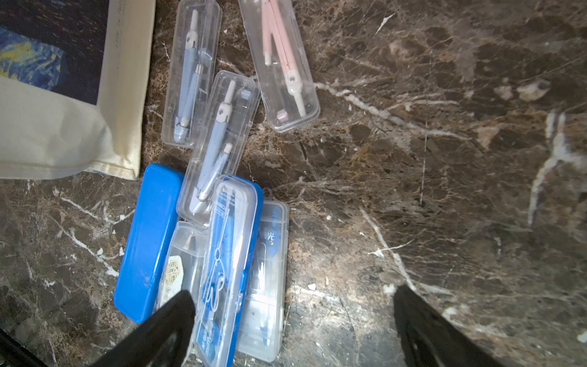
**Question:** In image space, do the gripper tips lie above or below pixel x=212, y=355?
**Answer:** Above

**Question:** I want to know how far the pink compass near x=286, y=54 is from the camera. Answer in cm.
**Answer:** Roughly 17.9 cm

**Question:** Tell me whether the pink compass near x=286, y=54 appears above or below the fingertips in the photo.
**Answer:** Above

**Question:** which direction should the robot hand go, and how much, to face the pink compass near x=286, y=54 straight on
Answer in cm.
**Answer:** Left by 0.7 cm, up by 10.1 cm

